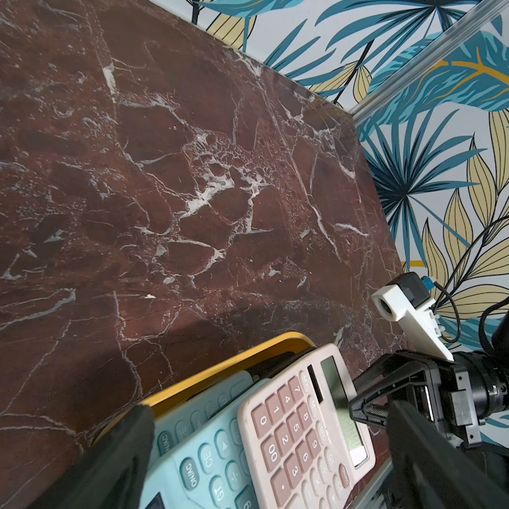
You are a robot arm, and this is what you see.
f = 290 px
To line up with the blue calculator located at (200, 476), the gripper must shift left.
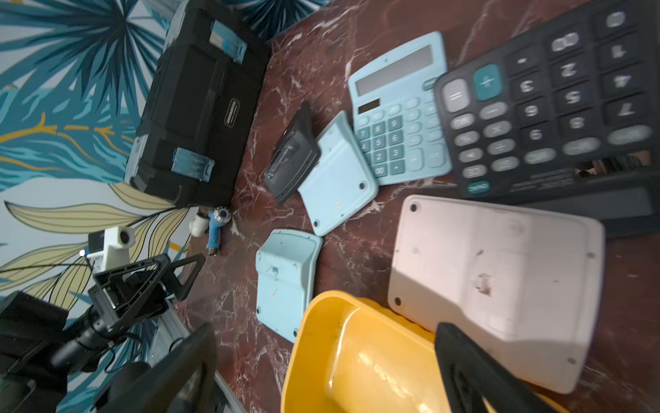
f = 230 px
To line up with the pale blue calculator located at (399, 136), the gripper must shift right.
